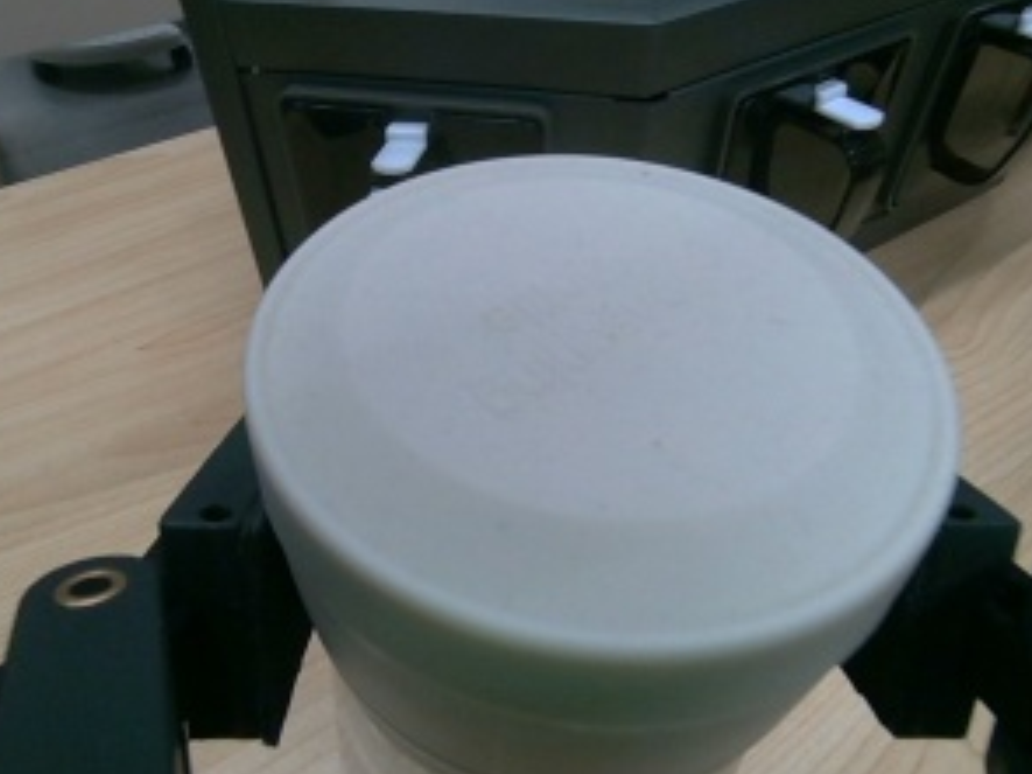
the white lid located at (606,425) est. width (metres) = 0.06
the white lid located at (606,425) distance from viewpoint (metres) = 0.06
